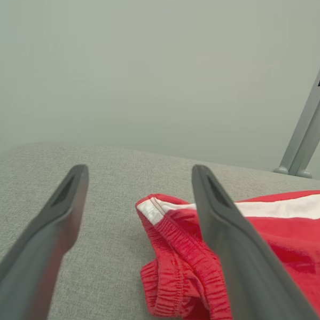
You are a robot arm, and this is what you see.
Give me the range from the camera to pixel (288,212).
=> ~32.4 cm.
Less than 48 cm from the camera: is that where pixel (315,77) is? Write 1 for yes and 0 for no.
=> 0
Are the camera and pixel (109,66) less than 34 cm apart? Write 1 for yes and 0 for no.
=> 0
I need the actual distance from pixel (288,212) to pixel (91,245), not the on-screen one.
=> ~23.1 cm.
